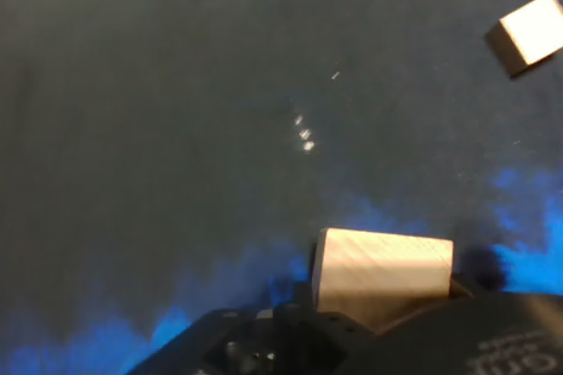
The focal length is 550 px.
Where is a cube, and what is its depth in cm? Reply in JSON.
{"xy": [535, 30], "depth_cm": 30.3}
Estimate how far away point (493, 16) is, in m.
0.33
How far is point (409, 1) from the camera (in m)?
0.34
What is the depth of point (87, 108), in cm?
33.3
